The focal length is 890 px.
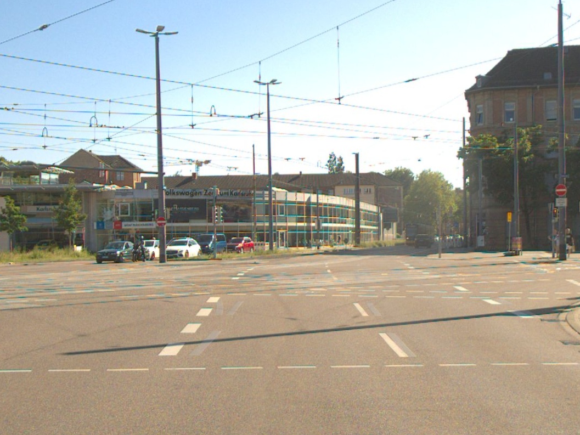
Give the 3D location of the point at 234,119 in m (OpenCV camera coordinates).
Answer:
(-2.01, -3.34, 31.82)

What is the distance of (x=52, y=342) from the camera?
13582mm

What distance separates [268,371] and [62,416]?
10.9 ft

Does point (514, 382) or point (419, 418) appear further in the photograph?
point (514, 382)

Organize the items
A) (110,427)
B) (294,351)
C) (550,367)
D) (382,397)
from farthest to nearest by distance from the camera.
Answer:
(294,351) > (550,367) > (382,397) > (110,427)

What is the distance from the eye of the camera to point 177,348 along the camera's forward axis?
12941mm

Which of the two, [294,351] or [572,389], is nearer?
[572,389]

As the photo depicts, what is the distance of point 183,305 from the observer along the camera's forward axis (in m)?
20.0

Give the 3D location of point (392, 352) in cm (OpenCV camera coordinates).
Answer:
(143, 181, 1238)

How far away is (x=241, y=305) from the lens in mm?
20001

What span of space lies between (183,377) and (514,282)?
19.9 metres

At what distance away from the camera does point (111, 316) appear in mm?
17609

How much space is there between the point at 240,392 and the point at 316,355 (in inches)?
124

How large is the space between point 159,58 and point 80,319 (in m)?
40.2

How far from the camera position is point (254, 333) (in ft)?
48.6

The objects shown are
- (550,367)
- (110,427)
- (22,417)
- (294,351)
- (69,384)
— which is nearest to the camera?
(110,427)

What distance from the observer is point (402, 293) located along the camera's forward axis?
23.4 m

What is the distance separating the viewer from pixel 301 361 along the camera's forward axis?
11511mm

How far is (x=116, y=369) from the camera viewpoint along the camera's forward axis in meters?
10.7

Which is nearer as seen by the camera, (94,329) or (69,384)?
(69,384)

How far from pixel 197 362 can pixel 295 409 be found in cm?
345

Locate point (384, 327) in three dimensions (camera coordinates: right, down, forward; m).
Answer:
(1.68, 1.86, 15.74)

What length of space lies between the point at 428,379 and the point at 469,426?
2.55 m
